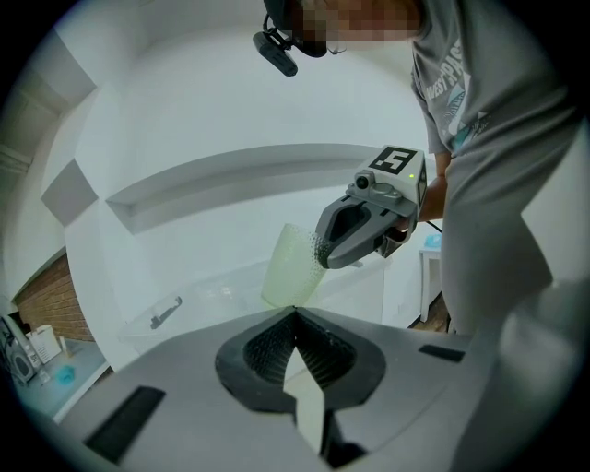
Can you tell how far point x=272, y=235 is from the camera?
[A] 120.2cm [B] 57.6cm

[B]

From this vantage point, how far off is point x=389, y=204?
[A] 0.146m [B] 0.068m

[A]

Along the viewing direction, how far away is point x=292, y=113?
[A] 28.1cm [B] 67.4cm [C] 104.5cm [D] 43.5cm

[D]

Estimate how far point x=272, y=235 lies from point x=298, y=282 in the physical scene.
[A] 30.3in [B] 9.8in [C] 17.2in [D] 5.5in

[C]

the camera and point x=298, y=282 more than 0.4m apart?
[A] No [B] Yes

[A]

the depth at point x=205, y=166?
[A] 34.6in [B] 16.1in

[B]

